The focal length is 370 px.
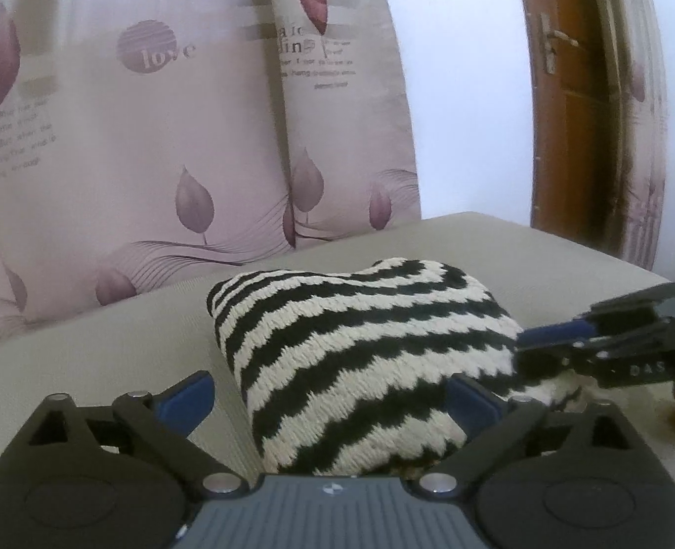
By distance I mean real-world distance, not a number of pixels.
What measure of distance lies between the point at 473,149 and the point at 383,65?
28.4 cm

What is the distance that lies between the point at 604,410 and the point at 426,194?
24.87 inches

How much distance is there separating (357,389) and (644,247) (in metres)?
1.487

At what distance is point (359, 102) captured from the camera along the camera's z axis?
0.512m

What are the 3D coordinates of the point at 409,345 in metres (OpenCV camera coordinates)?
(0.042, 0.042, 0.211)

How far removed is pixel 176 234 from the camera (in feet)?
1.535

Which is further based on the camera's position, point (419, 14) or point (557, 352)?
point (419, 14)

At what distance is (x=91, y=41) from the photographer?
29.8 centimetres

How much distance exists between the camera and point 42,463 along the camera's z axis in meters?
0.048

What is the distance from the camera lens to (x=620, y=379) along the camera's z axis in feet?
0.495

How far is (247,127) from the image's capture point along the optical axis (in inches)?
18.28

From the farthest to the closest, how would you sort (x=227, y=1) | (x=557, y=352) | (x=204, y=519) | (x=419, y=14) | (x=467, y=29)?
(x=467, y=29), (x=419, y=14), (x=227, y=1), (x=557, y=352), (x=204, y=519)

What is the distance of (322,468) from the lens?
153 mm

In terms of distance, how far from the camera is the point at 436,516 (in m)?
0.050

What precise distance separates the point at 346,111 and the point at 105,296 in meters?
0.427

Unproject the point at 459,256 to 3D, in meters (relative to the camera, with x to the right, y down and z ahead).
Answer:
(0.173, -0.026, 0.500)

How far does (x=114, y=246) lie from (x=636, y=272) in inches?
29.02

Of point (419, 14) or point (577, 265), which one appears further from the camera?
point (419, 14)

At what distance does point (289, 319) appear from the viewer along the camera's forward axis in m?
0.227

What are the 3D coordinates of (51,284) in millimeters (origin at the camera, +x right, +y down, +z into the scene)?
(-373, 9, 372)

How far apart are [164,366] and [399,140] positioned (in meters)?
0.493

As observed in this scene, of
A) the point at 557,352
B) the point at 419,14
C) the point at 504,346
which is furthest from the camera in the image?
the point at 419,14
